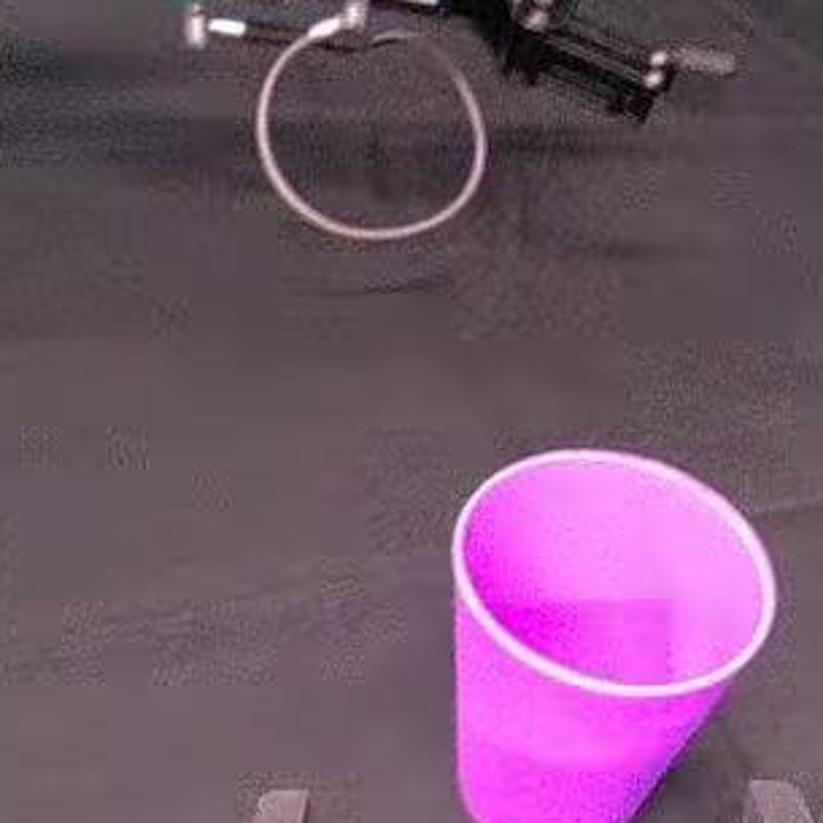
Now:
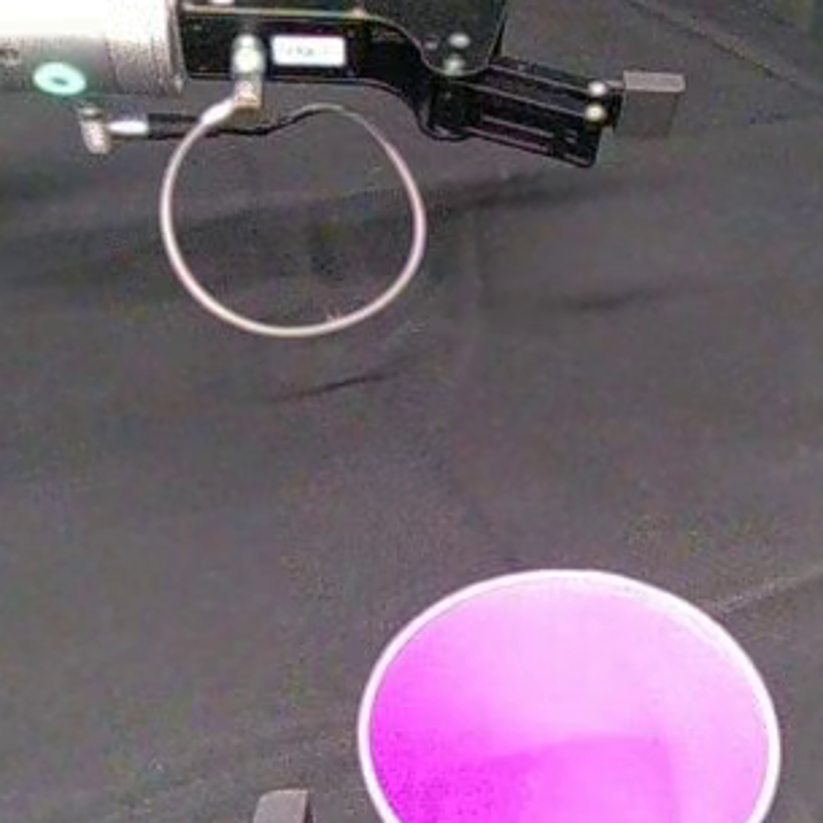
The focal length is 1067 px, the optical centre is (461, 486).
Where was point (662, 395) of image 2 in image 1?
[669, 341]
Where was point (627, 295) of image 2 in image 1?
[647, 250]
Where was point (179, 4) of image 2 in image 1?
out of view
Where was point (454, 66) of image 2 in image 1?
[538, 19]
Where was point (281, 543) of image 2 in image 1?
[328, 418]
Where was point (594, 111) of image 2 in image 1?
[653, 79]
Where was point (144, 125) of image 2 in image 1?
[242, 28]
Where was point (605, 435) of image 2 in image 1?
[616, 368]
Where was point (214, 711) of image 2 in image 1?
[264, 546]
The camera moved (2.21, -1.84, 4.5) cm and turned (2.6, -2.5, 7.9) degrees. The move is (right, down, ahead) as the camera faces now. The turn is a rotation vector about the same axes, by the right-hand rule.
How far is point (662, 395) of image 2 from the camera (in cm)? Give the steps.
Match in image 1: (669, 341)
Lens distortion: small
Without the rotation = (669, 341) rotated by (-2.6, 2.5, -7.9) degrees = (698, 358)
Shift in y = 358 - 395 = -37 px
Pixels from centre = 358 - 486 = -128 px
Depth = (focal length * move down - pixels from centre * move ahead) / shift = (1067 * (-1.84) - (-128) * 4.5) / (-37) = (-1963.28 - (-576)) / (-37) = -1387.28 / (-37) = 37.5 cm
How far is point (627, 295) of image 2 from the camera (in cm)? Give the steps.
Match in image 1: (647, 250)
Lens distortion: small
Without the rotation = (647, 250) rotated by (-2.6, 2.5, -7.9) degrees = (662, 272)
Shift in x = 662 - 627 = 35 px
Pixels from centre = 662 - 461 = 201 px
Depth = (focal length * move right - pixels from centre * move ahead) / shift = (1067 * 2.21 - 201 * 4.5) / 35 = (2358.07 - 904.5) / 35 = 1453.57 / 35 = 41.5 cm
